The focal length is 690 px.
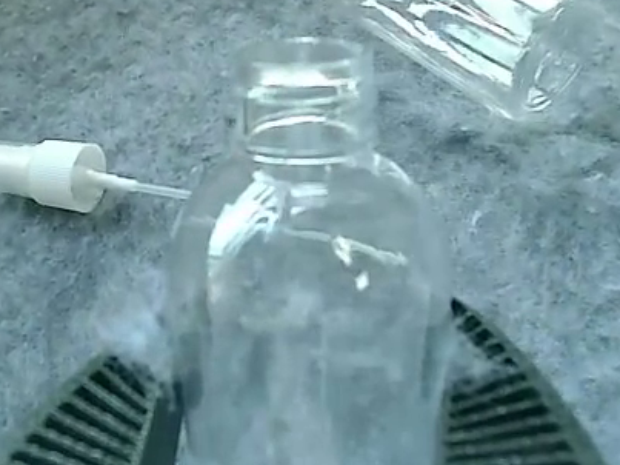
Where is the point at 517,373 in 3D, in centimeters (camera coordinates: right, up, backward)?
(2.9, -2.0, -10.3)

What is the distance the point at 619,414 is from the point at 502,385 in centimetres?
9.0

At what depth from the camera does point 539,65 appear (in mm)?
234

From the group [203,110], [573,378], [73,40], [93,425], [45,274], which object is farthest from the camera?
[73,40]

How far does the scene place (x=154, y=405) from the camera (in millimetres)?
104

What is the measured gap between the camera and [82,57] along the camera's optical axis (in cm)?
26.9

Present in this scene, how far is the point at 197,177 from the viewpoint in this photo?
23.0 cm

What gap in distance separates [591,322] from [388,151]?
0.077 metres

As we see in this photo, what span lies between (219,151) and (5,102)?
3.77 inches

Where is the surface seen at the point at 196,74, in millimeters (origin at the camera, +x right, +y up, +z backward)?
(-42, 59, -255)

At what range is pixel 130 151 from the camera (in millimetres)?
240

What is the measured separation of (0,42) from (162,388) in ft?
0.751

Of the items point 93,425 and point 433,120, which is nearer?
point 93,425

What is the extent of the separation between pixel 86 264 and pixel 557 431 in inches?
6.42

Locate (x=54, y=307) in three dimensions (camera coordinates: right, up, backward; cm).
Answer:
(-8.0, -2.4, -21.2)

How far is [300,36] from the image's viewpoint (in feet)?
0.845

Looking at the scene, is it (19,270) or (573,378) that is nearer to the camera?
(573,378)

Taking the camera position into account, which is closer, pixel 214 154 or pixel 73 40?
pixel 214 154

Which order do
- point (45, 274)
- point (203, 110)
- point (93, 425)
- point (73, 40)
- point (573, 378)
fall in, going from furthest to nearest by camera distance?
point (73, 40) > point (203, 110) > point (45, 274) > point (573, 378) > point (93, 425)

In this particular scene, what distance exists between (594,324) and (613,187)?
4.4 centimetres

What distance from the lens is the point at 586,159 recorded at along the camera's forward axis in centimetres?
21.4

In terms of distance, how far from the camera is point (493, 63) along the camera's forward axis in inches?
9.28

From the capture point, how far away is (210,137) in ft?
0.781
